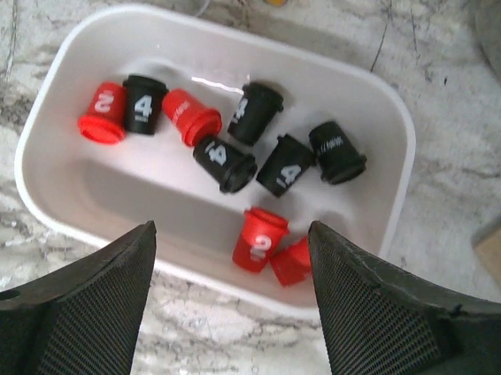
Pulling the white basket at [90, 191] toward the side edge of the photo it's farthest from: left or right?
right
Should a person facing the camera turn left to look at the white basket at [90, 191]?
no
